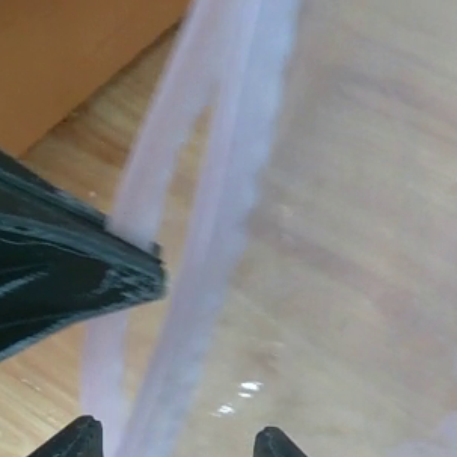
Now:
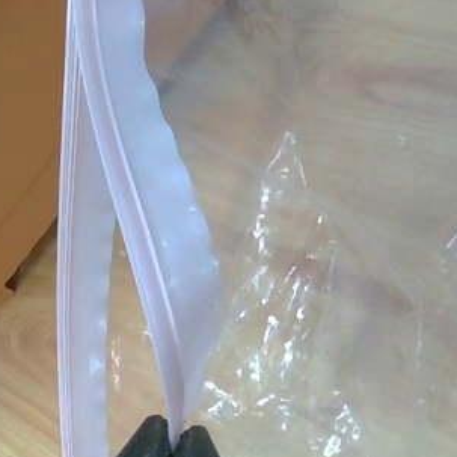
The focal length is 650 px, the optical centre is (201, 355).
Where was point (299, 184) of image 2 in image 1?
[271, 157]
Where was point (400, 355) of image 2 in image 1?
[343, 314]
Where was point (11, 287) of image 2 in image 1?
out of view
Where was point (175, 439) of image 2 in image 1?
on the gripper
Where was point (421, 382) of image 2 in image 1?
[358, 338]
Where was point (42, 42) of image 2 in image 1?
out of view
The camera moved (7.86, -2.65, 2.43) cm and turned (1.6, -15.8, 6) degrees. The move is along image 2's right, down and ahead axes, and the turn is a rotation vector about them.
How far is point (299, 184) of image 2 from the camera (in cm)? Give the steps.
Match in image 1: (271, 157)
Lens distortion: small
Corrected for the turn = (271, 157) rotated by (-1.6, 15.8, -6) degrees = (439, 148)
Disparity in x = 439 - 299 = 140 px
Pixels from centre = 439 - 201 = 238 px
Depth = (focal length × move right - pixels from centre × move ahead) / disparity = (650 × 7.86 - 238 × 2.43) / 140 = (5109 - 578.34) / 140 = 4530.66 / 140 = 32.4 cm
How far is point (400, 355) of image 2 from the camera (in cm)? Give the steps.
Match in image 1: (343, 314)
Lens distortion: small
Corrected for the turn = (343, 314) rotated by (-1.6, 15.8, -6) degrees = (543, 303)
Disparity in x = 543 - 400 = 143 px
Pixels from centre = 543 - 201 = 342 px
Depth = (focal length × move right - pixels from centre × move ahead) / disparity = (650 × 7.86 - 342 × 2.43) / 143 = (5109 - 831.06) / 143 = 4277.94 / 143 = 29.9 cm
